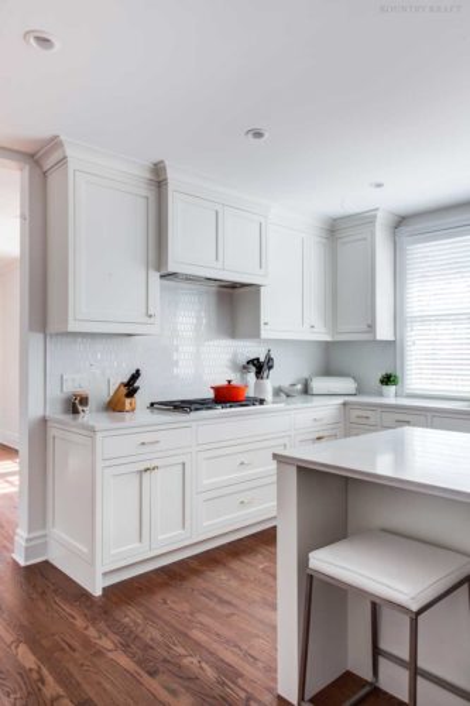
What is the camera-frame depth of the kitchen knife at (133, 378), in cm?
323.6
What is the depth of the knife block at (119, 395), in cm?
318.3
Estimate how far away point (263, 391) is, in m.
3.879
